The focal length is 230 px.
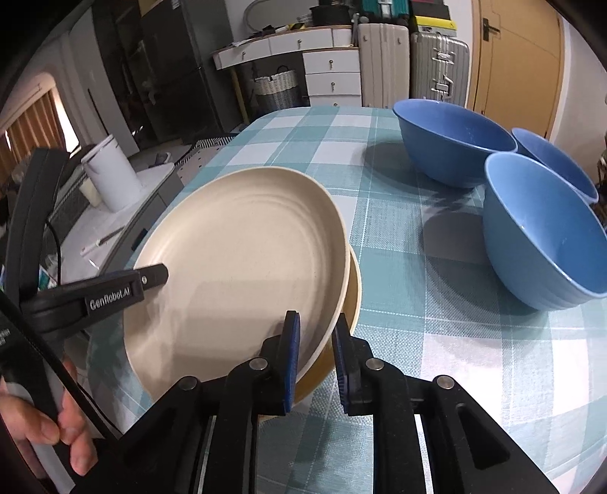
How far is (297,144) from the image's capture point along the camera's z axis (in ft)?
1.158

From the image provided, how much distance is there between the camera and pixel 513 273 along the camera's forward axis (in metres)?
0.126

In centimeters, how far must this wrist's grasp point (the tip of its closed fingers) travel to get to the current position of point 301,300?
2.1

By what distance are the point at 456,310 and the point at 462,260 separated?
0.179ft

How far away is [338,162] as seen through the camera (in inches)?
11.98

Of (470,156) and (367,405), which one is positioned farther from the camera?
(470,156)

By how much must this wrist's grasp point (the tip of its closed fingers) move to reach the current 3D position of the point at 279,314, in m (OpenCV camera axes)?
(-0.022, -0.005, 0.013)

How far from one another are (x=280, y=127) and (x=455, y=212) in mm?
371

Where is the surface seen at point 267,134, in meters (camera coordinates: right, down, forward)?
(-0.090, -0.252, 0.400)

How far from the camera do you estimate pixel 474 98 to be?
1.179 m

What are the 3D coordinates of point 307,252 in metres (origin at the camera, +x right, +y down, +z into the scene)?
(-0.004, -0.007, 0.155)

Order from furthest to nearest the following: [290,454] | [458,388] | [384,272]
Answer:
1. [384,272]
2. [290,454]
3. [458,388]

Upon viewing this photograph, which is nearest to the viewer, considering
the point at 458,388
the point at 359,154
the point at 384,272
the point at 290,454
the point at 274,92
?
the point at 458,388

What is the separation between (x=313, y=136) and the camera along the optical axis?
14.39 inches

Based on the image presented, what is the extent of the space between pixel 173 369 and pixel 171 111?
2.202m

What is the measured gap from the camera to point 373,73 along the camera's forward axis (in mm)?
996

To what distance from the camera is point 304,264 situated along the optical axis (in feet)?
0.498

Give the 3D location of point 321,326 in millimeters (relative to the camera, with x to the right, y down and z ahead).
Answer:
(4, 35, 125)

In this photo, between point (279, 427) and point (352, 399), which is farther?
point (279, 427)

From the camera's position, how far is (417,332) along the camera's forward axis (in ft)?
0.546

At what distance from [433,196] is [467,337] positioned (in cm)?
17.1

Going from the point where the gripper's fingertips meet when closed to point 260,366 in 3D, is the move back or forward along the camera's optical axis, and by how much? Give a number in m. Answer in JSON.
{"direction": "back", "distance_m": 0.055}

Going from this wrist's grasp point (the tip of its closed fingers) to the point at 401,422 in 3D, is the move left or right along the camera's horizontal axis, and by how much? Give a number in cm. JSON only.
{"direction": "right", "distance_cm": 2.3}

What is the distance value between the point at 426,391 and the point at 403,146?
0.364 metres

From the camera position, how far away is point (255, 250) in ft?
0.551

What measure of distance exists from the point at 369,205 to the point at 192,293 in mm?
198

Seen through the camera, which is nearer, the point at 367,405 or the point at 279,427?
the point at 367,405
